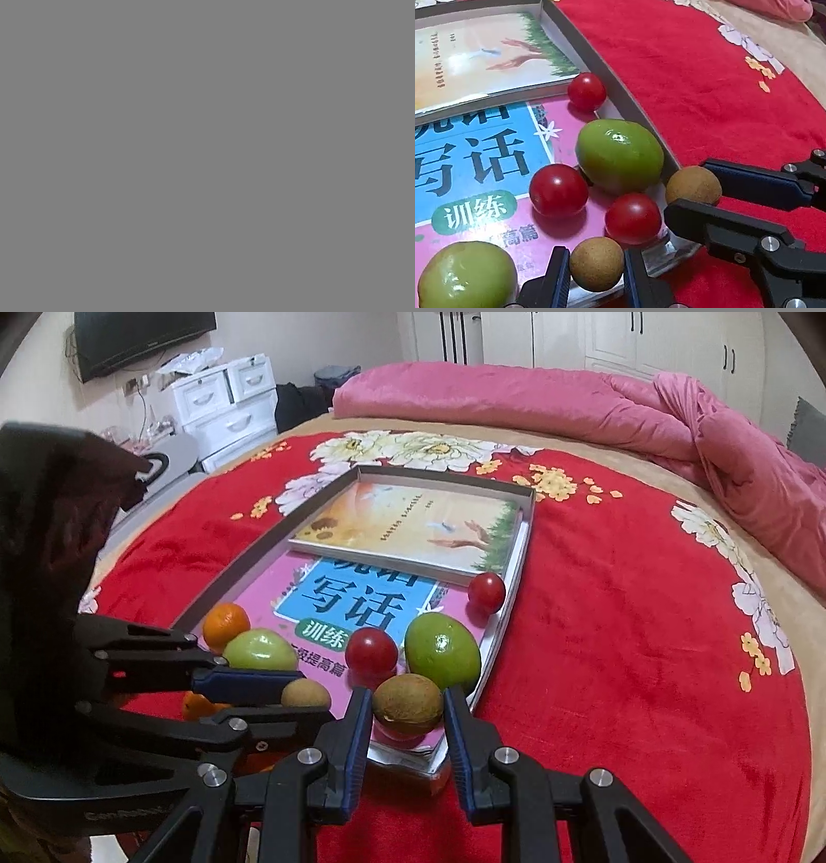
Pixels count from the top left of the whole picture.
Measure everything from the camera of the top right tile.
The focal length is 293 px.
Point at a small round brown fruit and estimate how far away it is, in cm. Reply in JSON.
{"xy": [596, 270], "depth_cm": 10.7}
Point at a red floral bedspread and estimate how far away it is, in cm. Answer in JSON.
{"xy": [701, 79], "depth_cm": 27.9}
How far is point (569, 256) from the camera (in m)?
0.12
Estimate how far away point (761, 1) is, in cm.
53.8
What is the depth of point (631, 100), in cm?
19.6
